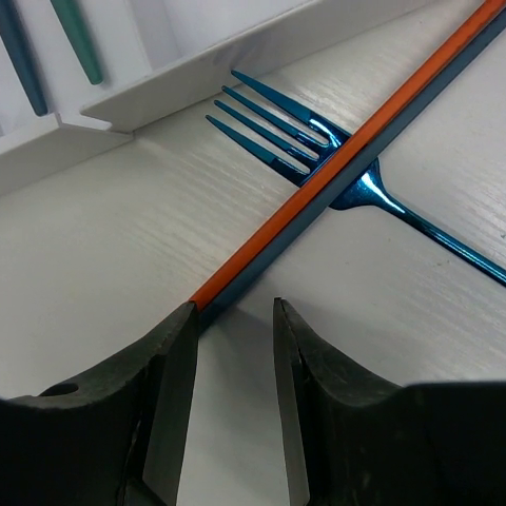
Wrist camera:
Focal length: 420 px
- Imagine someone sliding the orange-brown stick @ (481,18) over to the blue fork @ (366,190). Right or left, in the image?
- Left.
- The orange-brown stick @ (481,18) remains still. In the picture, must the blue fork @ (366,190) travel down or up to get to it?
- Up.
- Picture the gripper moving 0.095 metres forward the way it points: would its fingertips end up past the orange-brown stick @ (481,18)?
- Yes.
